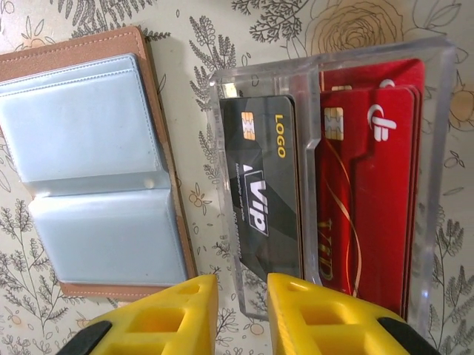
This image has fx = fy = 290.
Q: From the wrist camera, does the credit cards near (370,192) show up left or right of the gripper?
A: right
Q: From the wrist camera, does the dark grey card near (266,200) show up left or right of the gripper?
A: right
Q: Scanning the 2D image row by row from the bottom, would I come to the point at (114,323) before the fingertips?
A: yes
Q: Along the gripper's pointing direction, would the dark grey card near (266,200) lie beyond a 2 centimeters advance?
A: yes
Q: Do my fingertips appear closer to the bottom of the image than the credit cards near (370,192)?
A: yes
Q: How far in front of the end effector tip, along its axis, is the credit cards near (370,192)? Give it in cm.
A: ~1.2 centimeters
